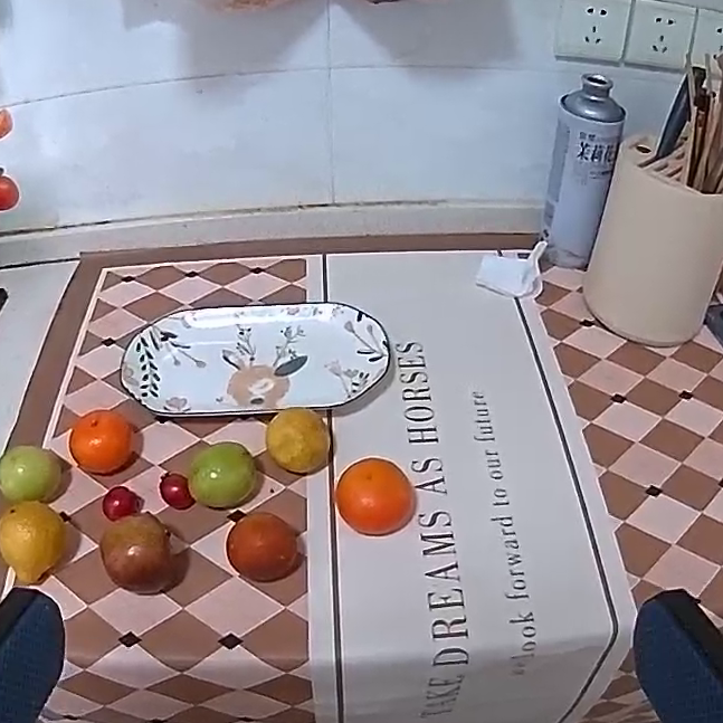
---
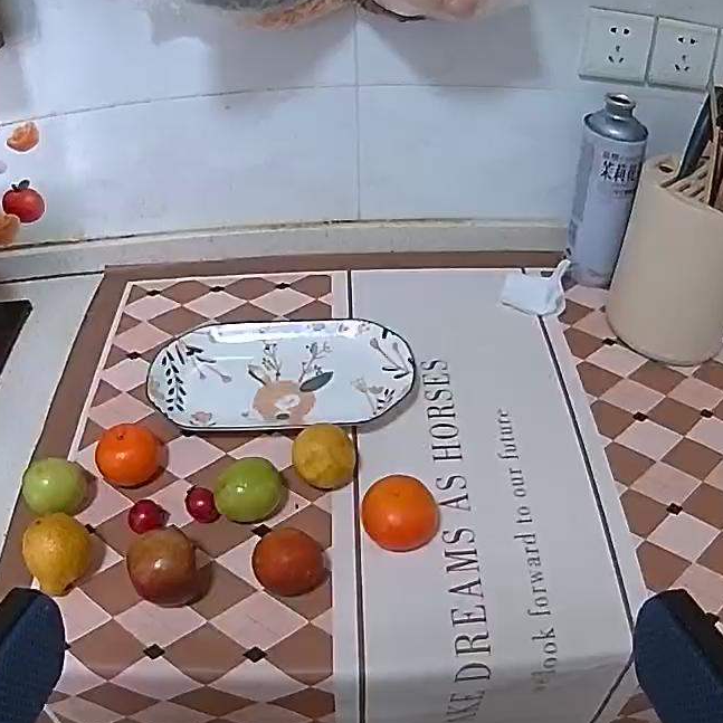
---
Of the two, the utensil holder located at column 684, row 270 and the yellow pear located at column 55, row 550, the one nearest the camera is the yellow pear.
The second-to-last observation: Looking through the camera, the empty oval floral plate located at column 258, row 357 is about 72.3cm away.
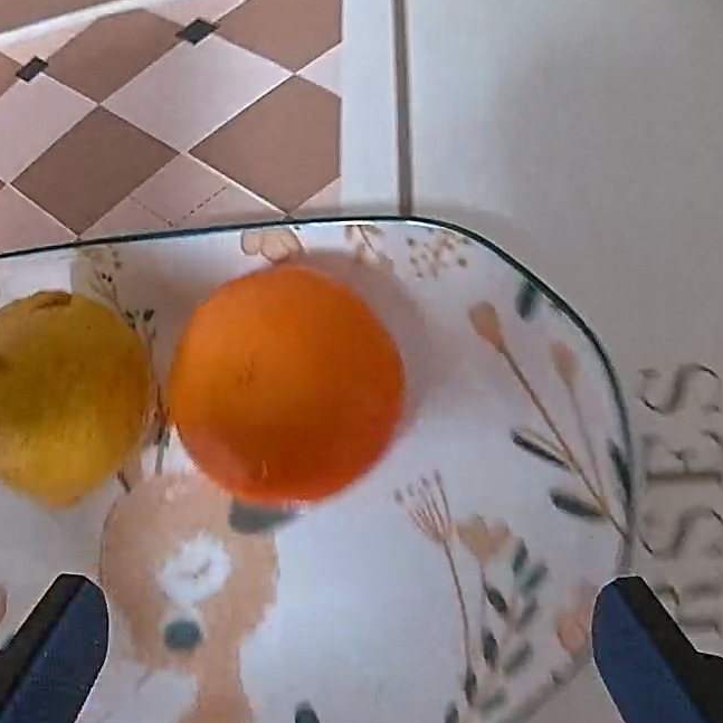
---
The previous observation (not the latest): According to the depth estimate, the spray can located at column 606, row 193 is 74.8cm from the camera.
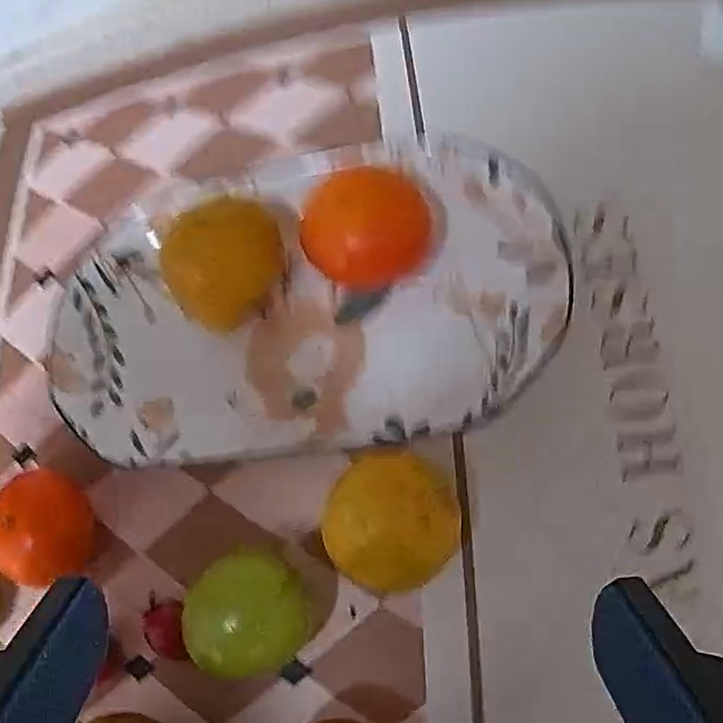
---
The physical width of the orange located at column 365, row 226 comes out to 6.4cm.
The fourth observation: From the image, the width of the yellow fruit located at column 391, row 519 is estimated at 5.6cm.
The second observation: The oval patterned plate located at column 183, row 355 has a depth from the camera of 74.1cm.
